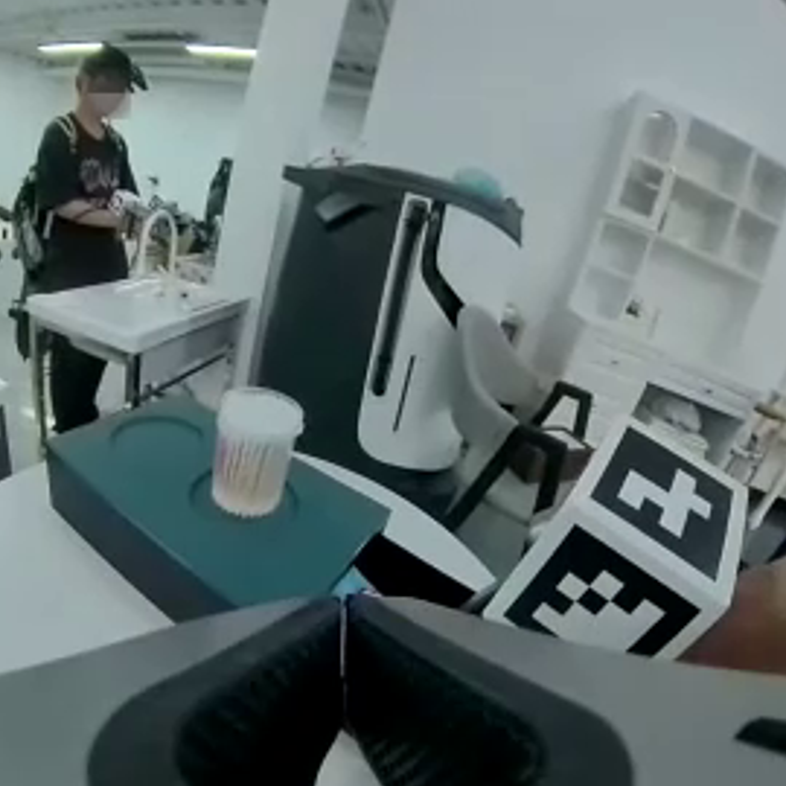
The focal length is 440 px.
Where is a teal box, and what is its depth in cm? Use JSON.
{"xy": [132, 481], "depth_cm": 30.9}
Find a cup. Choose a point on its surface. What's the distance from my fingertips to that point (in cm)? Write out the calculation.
Where the fingertips would meet: pixel (378, 585), depth ≈ 11.0 cm
Cup: pixel (257, 429), depth ≈ 28.5 cm
Ahead = object depth - fingertip depth = 28.5 - 11.0 = 17.5 cm
Right of the fingertips ≈ -6.8 cm
Down from the fingertips ≈ -2.3 cm
Straight-line distance = sqrt(ahead^2 + right^2 + down^2) = sqrt(17.5^2 + (-6.8)^2 + (-2.3)^2) = 18.9 cm
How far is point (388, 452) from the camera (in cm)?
137.8
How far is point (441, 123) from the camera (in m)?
2.429
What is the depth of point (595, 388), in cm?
199.3
